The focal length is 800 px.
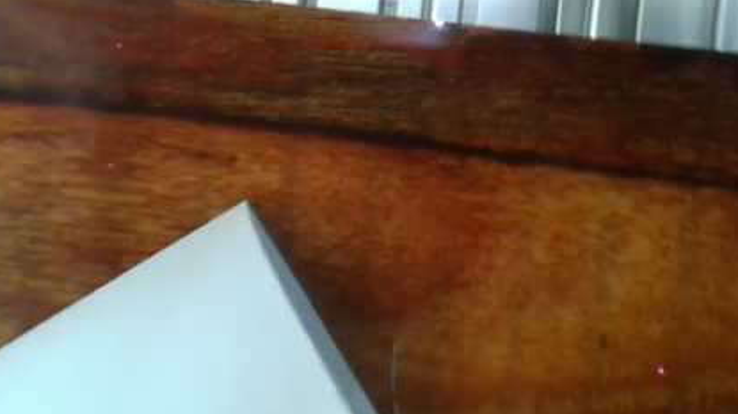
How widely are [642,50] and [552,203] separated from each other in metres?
0.09

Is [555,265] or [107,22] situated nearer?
[555,265]

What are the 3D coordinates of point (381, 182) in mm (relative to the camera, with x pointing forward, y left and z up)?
(398, -6, 12)

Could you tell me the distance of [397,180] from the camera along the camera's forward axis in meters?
0.40

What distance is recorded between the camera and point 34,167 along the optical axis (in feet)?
1.36

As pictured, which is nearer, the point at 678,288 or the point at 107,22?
the point at 678,288

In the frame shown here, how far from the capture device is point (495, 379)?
1.275 ft

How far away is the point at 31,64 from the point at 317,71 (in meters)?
0.14

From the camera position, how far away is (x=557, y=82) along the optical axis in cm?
39.2

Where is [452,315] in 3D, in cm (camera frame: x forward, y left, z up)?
(39.2, -4.1, -5.3)

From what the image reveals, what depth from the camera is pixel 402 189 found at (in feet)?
1.30

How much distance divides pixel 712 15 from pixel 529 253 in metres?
0.15

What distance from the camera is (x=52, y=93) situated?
41.4 centimetres

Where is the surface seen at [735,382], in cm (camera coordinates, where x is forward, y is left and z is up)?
(37.8, -17.8, -8.6)

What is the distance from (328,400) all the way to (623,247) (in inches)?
6.34

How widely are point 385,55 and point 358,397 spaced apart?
6.54 inches

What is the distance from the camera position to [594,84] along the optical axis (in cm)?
39.0

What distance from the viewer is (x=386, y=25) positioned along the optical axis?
1.314 feet

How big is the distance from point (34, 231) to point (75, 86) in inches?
2.93

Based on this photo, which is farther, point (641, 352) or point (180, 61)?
point (180, 61)

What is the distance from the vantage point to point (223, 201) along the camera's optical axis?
15.94 inches
